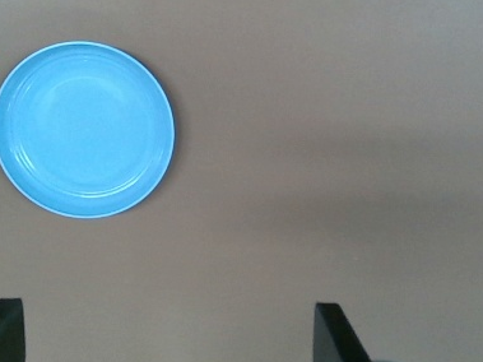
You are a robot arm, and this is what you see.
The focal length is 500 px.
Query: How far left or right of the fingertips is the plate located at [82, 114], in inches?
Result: 4.9in left
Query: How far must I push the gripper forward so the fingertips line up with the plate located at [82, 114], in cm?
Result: Roughly 39.6cm
